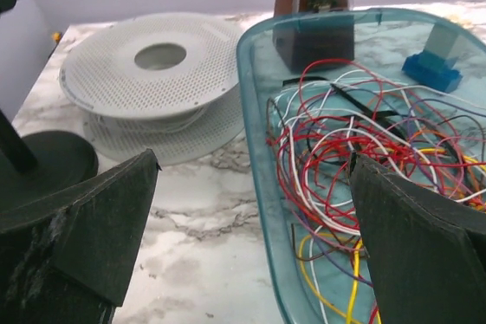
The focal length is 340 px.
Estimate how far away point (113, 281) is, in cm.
11.0
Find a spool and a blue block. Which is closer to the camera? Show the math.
Spool: pixel (152, 81), depth ≈ 32.8 cm
Blue block: pixel (439, 77), depth ≈ 40.8 cm
Compare the depths: 32.8 < 40.8
Closer: spool
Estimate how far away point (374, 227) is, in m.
0.117
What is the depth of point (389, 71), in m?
0.453
